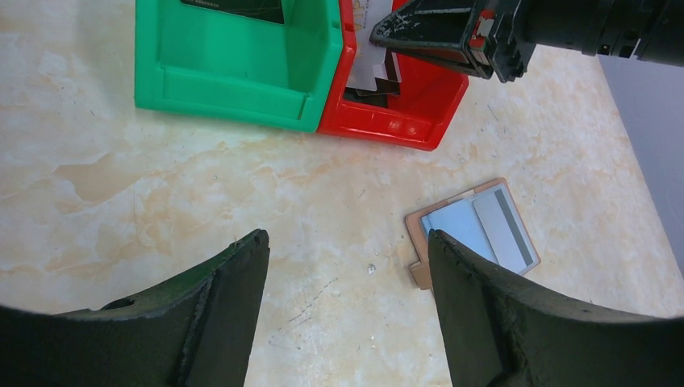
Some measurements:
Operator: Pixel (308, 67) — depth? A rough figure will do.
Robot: About 10 in
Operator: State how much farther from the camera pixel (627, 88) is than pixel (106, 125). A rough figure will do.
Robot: About 17 in
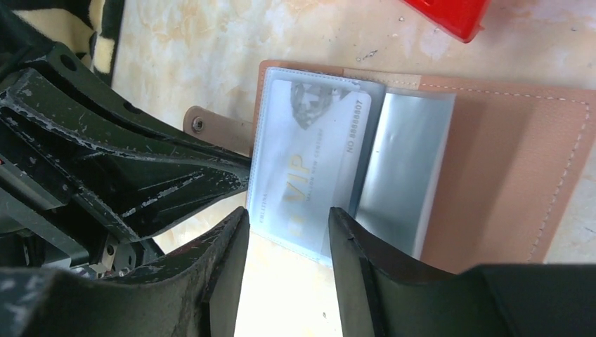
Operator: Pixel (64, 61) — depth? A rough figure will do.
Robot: About 5 in
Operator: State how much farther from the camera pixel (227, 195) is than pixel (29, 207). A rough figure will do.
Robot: About 2 in
